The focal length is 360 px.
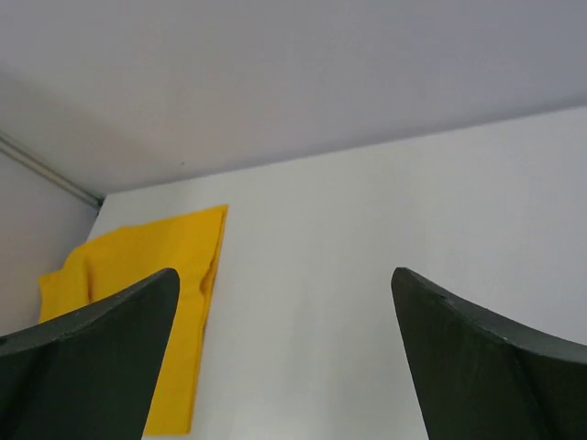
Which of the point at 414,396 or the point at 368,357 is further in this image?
the point at 368,357

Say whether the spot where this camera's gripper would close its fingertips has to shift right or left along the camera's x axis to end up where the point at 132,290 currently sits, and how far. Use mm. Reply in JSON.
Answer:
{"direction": "left", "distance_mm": 47}

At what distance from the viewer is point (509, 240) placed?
0.415 m

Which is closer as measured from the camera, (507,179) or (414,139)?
(507,179)

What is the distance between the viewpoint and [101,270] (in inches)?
28.64

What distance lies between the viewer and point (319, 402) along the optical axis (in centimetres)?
42.2

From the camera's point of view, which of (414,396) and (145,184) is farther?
(145,184)

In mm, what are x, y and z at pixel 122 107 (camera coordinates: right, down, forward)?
(-299, -202, 623)

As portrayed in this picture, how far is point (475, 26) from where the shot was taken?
0.407 meters

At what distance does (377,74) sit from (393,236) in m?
0.220

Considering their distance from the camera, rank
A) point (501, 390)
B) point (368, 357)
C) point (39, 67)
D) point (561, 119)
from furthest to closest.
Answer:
point (39, 67), point (561, 119), point (368, 357), point (501, 390)

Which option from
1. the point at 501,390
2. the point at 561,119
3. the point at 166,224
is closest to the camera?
the point at 501,390

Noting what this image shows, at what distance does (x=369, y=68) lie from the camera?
0.479 meters

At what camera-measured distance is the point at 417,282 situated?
122 millimetres

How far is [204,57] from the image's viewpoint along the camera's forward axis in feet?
1.645

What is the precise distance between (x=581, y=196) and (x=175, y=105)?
58.3cm

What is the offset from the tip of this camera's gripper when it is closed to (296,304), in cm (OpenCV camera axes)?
(0.8, 9.2, 34.6)

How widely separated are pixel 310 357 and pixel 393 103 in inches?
14.75

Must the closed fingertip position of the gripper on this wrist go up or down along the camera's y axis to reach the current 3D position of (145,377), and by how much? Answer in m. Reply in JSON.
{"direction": "down", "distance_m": 0.029}

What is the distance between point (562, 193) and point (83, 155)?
863mm

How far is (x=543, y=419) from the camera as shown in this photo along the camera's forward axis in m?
0.063

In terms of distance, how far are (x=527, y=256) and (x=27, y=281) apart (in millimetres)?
934

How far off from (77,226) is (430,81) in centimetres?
85.3

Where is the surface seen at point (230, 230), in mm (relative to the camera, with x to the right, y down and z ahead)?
(-108, 13, 621)

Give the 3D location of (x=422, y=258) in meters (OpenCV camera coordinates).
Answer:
(0.162, 0.045, 0.450)

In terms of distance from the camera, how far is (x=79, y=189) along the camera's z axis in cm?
89.8

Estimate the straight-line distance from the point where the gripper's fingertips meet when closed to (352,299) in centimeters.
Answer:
33.5
